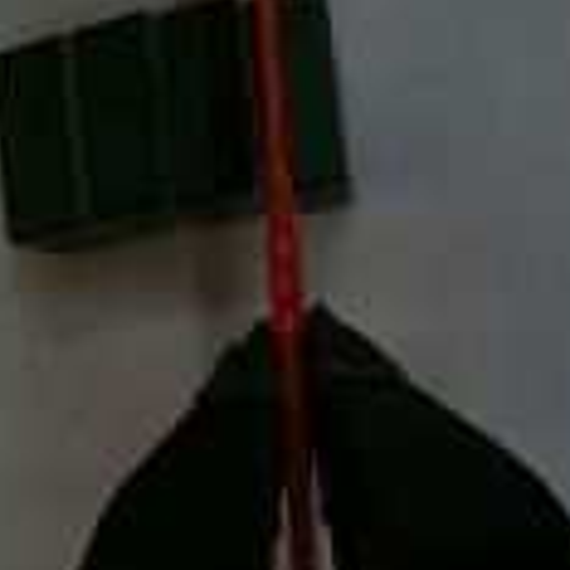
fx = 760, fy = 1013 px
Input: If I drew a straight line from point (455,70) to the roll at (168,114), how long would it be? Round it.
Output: About 8 centimeters
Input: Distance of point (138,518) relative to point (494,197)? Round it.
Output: About 14 centimeters
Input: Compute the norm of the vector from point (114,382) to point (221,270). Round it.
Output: About 4 centimeters
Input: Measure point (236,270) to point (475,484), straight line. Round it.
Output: About 13 centimeters
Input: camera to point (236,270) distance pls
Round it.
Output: About 21 centimeters
